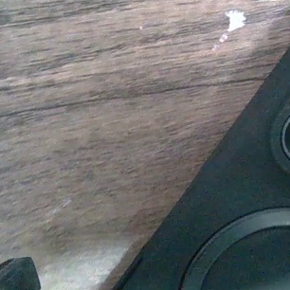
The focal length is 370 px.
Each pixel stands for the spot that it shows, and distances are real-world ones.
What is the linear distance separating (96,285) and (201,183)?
0.046 m

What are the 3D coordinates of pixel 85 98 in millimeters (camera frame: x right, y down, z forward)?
(-15, -12, 102)

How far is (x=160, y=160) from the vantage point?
0.106m

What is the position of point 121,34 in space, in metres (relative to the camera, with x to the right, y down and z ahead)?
(-0.006, -0.029, 0.098)

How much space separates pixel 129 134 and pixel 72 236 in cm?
3.4

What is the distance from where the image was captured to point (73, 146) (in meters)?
0.105

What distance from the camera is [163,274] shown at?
0.338 ft

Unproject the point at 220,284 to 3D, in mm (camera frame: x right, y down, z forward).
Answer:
(21, 40, 103)

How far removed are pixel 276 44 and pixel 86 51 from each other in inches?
2.02

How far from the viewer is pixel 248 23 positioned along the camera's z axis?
0.322 feet

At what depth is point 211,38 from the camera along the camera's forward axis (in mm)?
99

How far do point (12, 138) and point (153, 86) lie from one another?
3.9cm

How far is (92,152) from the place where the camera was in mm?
105

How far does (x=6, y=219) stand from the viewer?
0.357 feet

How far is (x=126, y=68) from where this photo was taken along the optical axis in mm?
100

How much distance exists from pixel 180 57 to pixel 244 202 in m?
0.043

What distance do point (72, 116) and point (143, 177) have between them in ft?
0.084

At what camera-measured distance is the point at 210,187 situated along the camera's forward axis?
0.318 ft
